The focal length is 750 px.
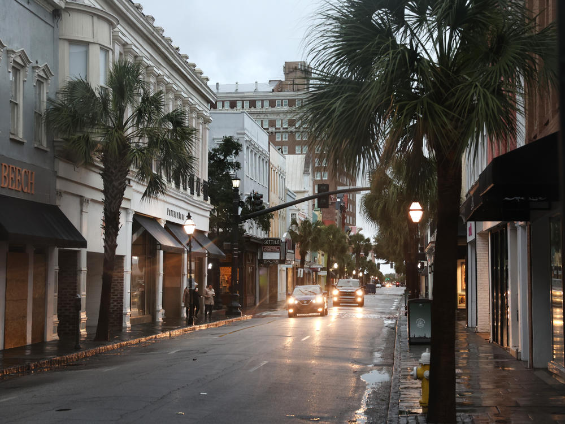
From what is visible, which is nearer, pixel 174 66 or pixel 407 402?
pixel 407 402

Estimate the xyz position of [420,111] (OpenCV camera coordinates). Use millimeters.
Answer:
(1647, -1196, 8945)

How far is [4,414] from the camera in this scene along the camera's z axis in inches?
397

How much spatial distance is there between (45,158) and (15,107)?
6.65 ft

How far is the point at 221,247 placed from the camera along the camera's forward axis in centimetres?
4703

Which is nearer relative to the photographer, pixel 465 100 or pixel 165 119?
pixel 465 100

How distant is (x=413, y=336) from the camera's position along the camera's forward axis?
66.5 ft

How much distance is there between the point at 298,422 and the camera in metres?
9.91

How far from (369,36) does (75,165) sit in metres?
16.2

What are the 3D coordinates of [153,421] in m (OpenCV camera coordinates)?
(-1.65, 2.68, 9.60)

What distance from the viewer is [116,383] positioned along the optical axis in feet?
43.1

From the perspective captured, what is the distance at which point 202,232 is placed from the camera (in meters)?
41.6

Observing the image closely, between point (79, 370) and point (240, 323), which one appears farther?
point (240, 323)

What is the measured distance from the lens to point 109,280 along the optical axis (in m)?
21.4

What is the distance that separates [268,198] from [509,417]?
56.6 meters

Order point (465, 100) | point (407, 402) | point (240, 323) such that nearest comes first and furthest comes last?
point (465, 100) < point (407, 402) < point (240, 323)

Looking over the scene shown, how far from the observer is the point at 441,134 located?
9117mm

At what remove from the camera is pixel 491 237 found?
21625mm

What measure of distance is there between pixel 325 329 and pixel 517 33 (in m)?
19.3

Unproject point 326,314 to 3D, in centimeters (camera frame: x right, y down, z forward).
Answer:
(223, 516, 3775)

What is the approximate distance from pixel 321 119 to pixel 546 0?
19.8 feet

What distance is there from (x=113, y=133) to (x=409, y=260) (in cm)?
1608

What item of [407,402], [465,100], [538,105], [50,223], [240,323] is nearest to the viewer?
[465,100]
